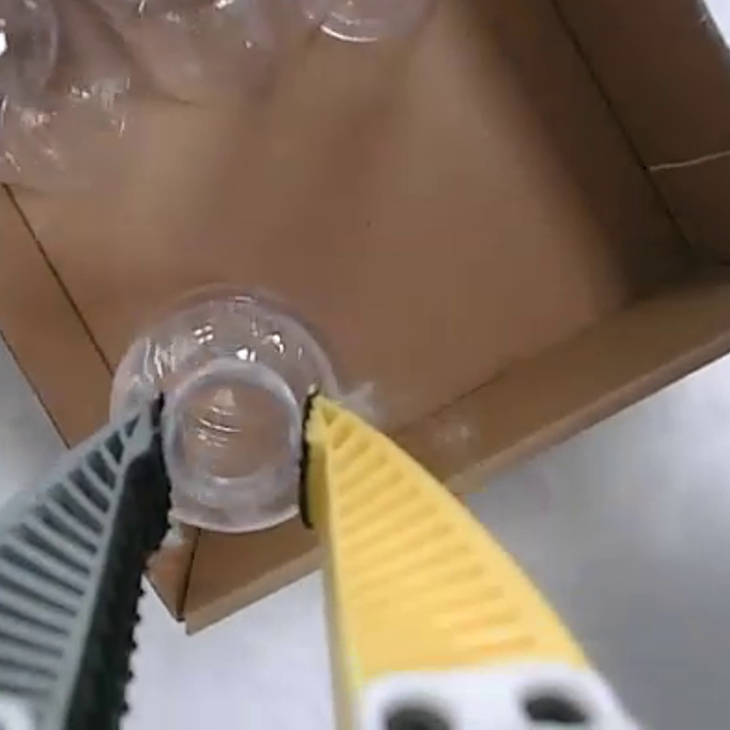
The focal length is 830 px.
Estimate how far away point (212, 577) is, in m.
0.180
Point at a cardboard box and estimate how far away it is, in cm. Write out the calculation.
Pixel: (532, 210)
Edge pixels: (295, 61), (506, 463)
Apparent size = √((506 - 295)² + (463 - 61)²) = 454 px
Physical size ≈ 11.7 cm
Distance = focal length × physical size / apparent size = 830 × 11.7 / 454 = 21.4 cm
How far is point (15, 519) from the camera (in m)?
0.098
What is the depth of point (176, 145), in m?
0.228
